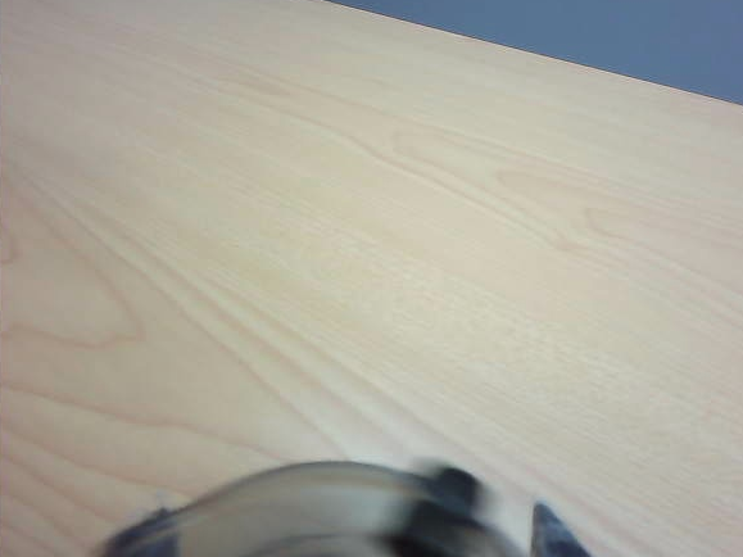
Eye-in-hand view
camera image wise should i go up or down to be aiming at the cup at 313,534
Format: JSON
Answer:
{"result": "down"}
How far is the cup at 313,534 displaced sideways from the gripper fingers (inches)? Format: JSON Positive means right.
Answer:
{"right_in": -0.6}
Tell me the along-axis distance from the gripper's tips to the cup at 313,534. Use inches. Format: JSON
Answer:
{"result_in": 1.0}
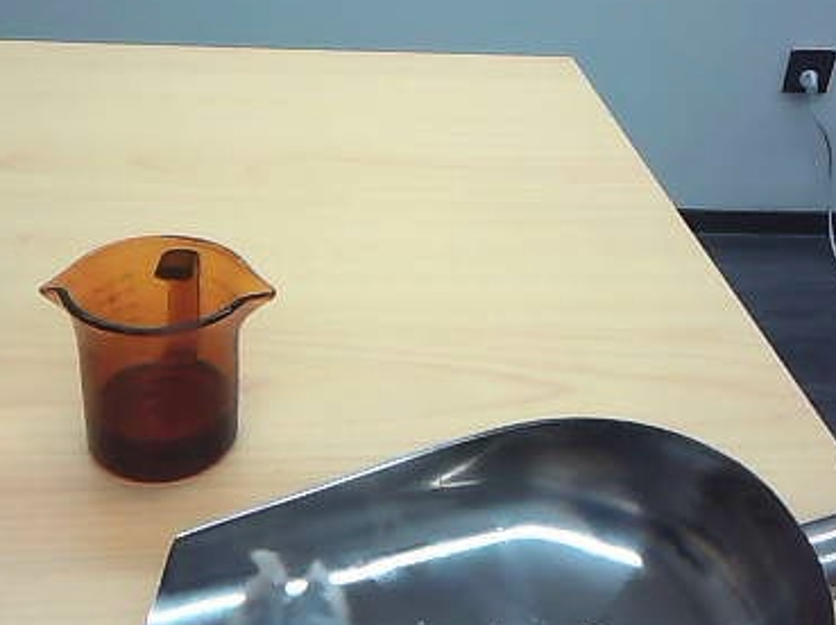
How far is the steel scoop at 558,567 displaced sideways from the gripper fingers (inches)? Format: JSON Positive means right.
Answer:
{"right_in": 2.0}
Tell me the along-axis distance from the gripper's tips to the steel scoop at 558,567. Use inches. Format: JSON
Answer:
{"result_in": 4.9}
